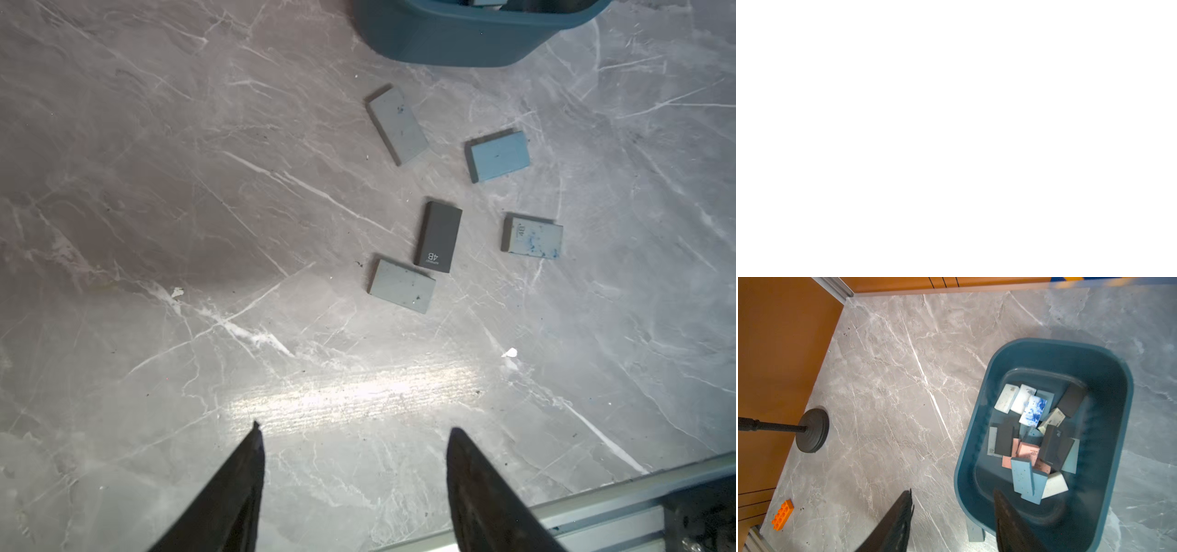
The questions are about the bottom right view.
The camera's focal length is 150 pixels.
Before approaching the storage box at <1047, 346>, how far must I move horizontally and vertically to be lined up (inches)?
right: 5.1 / up: 2.7
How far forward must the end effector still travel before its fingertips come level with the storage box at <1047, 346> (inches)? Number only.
6.5
